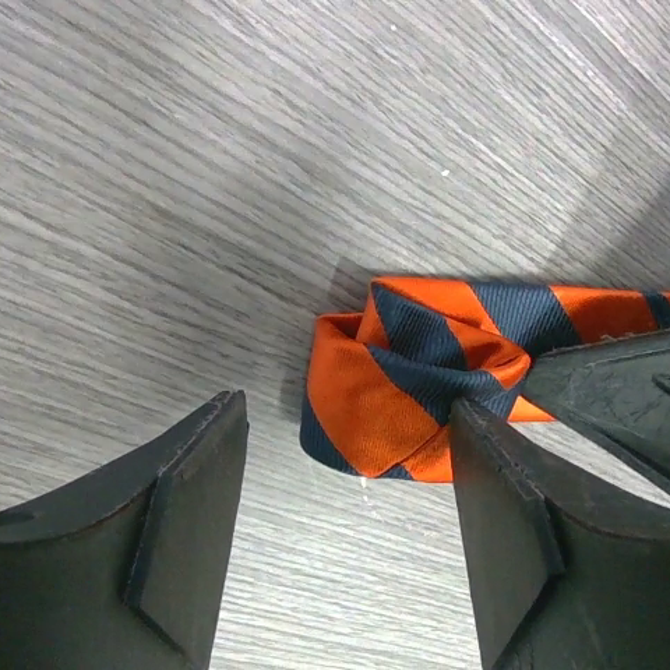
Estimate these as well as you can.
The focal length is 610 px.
Q1. The cloth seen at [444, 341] sits on which side of the fingers, left or right?
A1. right

Q2. What's the approach distance from the fingertips to the cloth, in cm?
A2. about 1.5 cm

